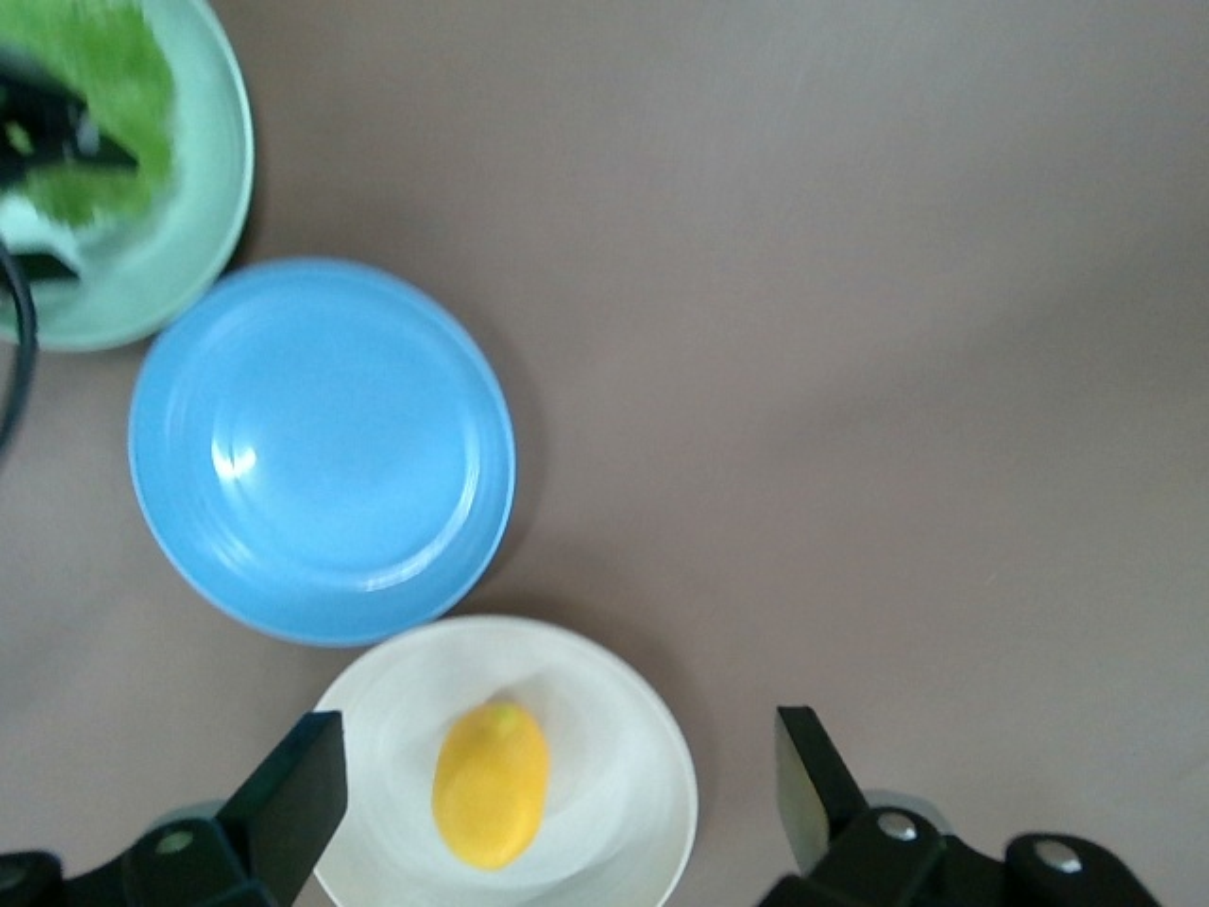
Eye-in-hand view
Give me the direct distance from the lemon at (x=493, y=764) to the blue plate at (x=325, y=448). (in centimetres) about 18.4cm
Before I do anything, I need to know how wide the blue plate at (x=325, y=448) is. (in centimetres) about 19.6cm
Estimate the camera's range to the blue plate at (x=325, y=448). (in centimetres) about 38.7cm
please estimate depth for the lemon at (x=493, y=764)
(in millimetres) about 361mm
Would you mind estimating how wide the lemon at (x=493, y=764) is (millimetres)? about 59mm
